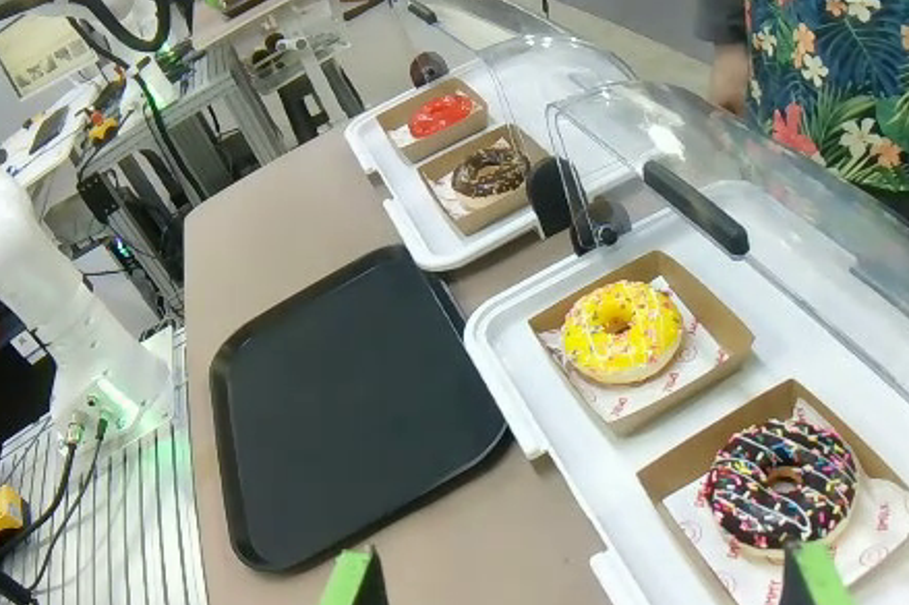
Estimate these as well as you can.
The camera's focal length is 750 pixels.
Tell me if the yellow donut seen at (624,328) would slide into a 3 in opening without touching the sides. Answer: No
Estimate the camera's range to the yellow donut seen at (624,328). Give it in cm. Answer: 58.5
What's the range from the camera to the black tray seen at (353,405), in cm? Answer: 65.3
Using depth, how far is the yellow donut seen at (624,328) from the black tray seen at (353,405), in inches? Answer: 10.0
